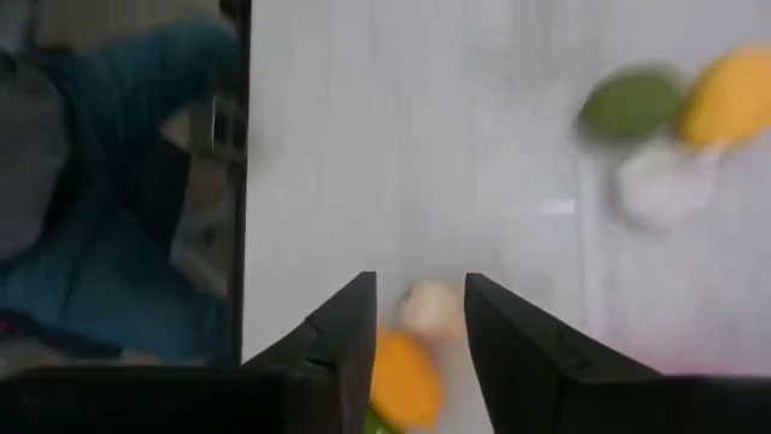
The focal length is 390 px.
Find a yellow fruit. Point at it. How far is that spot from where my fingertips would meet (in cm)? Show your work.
Where the fingertips would meet: pixel (423, 285), depth ≈ 10.9 cm
Yellow fruit: pixel (727, 118), depth ≈ 23.7 cm
Ahead = object depth − fingertip depth = 23.7 − 10.9 = 12.8 cm
Right of the fingertips ≈ 19.9 cm
Down from the fingertips ≈ -8.0 cm
Distance = √(ahead² + right² + down²) = √(12.8² + 19.9² + (-8.0)²) = 25.0 cm
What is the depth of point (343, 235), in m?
0.332
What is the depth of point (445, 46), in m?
0.325
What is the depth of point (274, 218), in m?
0.350
